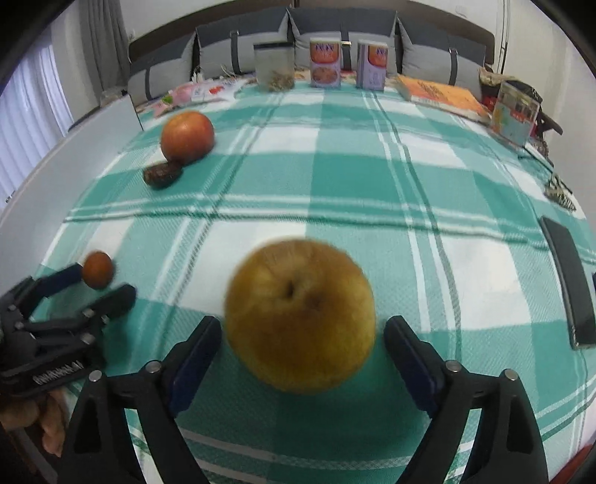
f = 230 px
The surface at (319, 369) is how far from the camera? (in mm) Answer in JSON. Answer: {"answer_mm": 71}
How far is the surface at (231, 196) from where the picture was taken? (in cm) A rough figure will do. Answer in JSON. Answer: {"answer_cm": 19}
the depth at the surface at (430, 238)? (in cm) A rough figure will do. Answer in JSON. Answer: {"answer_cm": 15}
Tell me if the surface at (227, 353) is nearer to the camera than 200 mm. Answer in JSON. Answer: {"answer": true}
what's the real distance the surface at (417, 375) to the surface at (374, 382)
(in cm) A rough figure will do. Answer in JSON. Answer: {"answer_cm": 4}
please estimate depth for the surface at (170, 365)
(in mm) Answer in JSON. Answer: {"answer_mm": 67}
